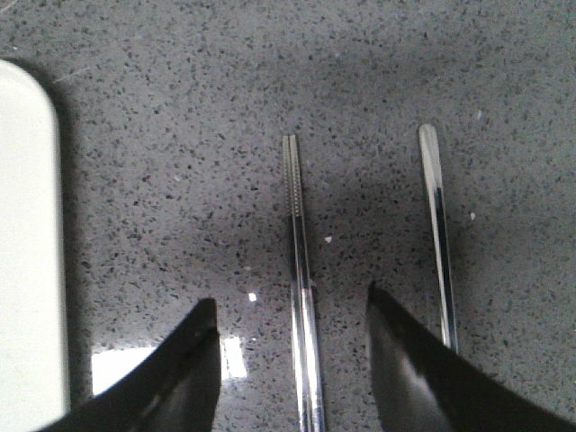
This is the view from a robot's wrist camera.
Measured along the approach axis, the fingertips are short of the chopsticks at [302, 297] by 0.084 meters.
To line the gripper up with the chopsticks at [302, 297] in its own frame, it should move 0.005 meters to the right and 0.044 meters down.
